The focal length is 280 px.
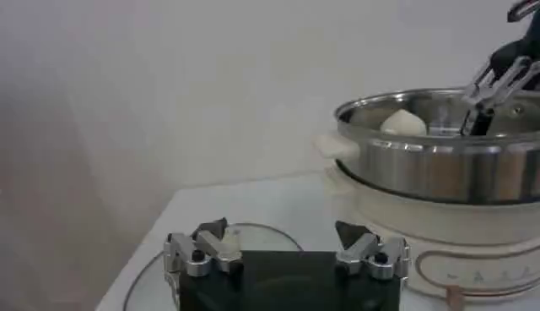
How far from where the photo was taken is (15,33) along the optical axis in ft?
2.173

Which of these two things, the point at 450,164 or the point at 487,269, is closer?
the point at 450,164

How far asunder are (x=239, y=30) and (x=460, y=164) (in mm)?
534

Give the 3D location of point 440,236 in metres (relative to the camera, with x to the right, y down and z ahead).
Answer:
(0.197, 0.091, 0.315)

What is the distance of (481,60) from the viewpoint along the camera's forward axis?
0.628 meters

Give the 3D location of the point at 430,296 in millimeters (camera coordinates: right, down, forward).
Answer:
(208, 180, 354)

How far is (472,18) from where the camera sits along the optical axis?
59.8 centimetres

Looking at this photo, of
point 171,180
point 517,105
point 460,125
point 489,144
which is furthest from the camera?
point 171,180

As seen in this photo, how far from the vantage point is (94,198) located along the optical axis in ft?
2.702

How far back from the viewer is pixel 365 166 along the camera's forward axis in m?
0.341

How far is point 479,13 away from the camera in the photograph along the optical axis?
0.595 meters

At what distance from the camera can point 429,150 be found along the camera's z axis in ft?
0.916

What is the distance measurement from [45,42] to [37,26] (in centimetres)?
3.5

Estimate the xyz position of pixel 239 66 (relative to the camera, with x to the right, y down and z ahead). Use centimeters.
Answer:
(-6.9, -21.3, 66.5)

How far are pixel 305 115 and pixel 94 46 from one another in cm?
53.8

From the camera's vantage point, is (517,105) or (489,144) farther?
(517,105)

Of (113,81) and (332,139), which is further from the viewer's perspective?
(113,81)

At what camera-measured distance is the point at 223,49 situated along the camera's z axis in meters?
0.653

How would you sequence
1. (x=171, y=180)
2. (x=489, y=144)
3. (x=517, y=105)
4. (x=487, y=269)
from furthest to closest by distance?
(x=171, y=180) > (x=517, y=105) > (x=487, y=269) > (x=489, y=144)

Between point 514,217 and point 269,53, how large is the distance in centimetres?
53.7

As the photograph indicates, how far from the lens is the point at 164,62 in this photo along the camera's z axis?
670mm

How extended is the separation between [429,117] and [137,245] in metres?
0.877

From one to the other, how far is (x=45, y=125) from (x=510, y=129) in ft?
3.372
